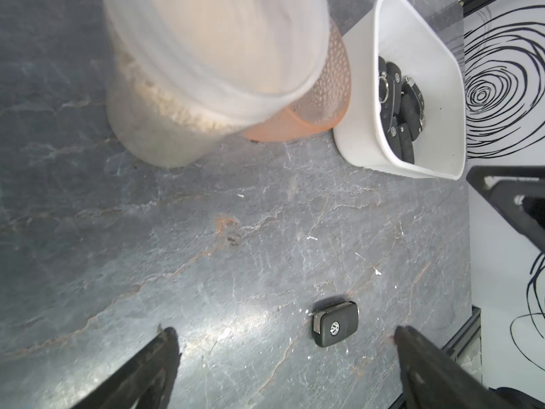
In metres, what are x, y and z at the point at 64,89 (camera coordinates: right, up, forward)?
(-0.116, 0.060, 0.136)

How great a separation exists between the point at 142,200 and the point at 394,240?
32.6 cm

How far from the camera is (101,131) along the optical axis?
14.5cm

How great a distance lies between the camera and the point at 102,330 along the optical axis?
5.63 inches

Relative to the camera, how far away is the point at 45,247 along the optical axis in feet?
0.429

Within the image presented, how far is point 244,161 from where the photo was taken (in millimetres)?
198

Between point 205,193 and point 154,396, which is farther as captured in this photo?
point 205,193

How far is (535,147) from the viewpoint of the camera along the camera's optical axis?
18.96 inches

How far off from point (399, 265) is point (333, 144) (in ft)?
0.694

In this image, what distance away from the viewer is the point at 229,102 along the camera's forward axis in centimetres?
6.5

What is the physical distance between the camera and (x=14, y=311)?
4.89 inches

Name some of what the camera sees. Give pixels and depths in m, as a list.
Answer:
- storage box [358,134]: 0.221 m

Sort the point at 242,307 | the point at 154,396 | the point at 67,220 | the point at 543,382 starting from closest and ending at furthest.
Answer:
the point at 154,396
the point at 67,220
the point at 242,307
the point at 543,382

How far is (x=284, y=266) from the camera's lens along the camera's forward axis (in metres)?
0.219

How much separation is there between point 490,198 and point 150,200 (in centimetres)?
24.7

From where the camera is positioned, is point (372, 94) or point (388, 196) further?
point (388, 196)

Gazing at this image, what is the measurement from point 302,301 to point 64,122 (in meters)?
0.221

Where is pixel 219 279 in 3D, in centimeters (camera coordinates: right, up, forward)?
(-4.1, -5.5, 18.3)
